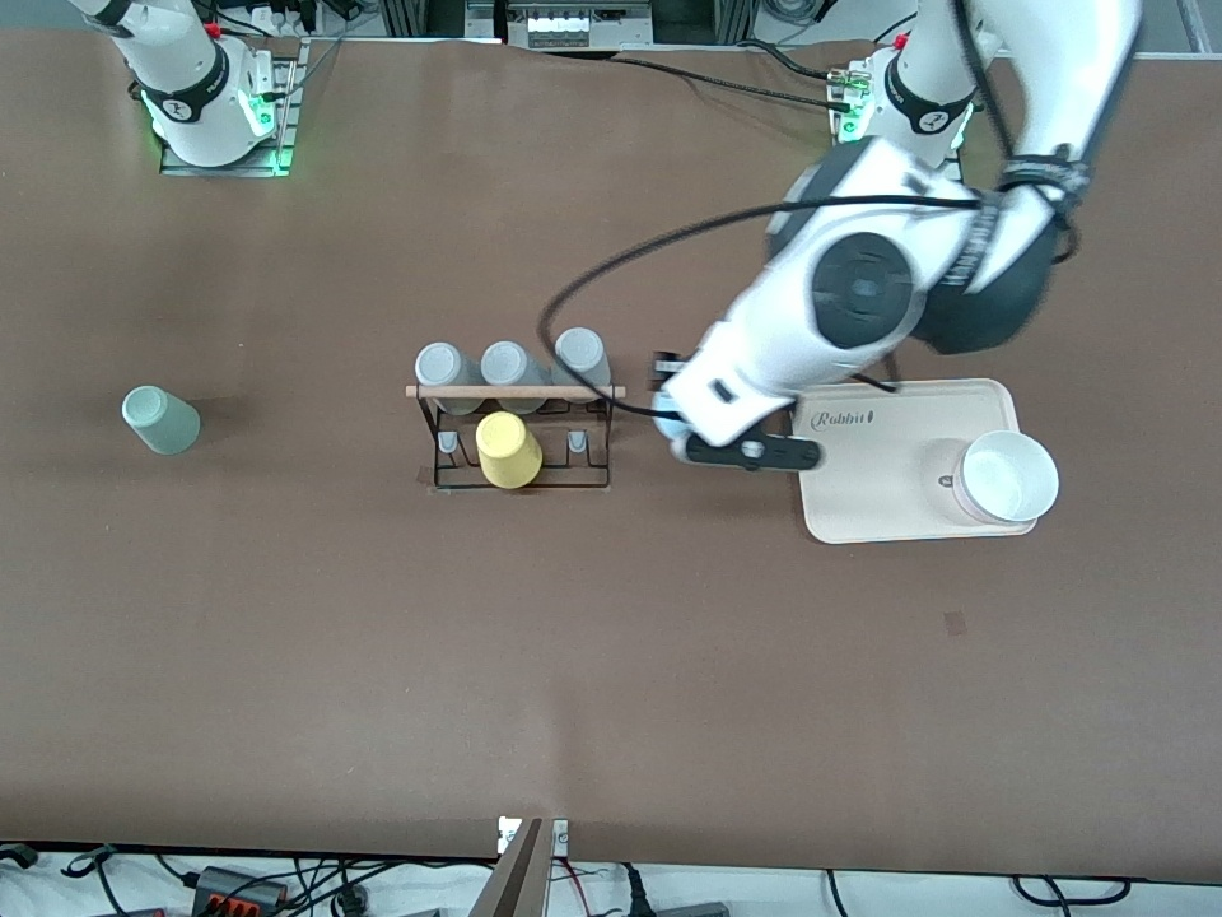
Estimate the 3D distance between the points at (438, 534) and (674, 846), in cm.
47.2
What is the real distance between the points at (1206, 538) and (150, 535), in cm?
137.9
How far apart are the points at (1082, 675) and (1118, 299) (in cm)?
54.8
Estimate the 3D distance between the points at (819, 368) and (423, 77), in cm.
103.1
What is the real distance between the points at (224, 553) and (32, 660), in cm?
25.9
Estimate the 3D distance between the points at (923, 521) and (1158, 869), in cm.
46.4
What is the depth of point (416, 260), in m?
1.220
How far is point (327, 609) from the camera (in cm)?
105.3
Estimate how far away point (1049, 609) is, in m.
1.053
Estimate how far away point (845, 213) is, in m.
0.527
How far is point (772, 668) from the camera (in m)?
1.031
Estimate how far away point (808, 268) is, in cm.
50.9
